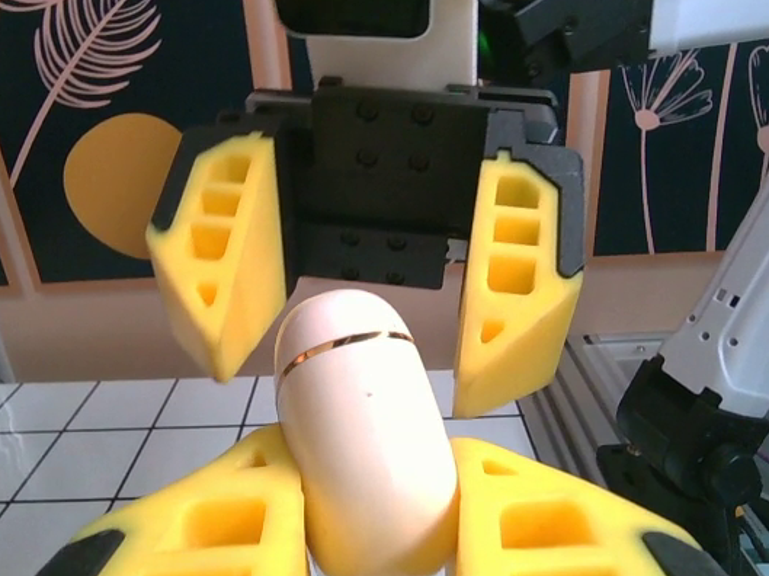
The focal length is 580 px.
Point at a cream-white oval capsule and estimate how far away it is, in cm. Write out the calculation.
Pixel: (362, 425)
Endpoints: (296, 460), (443, 427)
Apparent size = sqrt((443 - 296)**2 + (460 - 427)**2) = 151 px
True size ~ 2.0 cm
Distance from the camera = focal length * true size / apparent size = 580 * 2.0 / 151 = 7.7 cm
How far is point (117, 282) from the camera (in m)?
0.74
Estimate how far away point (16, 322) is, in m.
0.76
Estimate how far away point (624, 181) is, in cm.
67.4
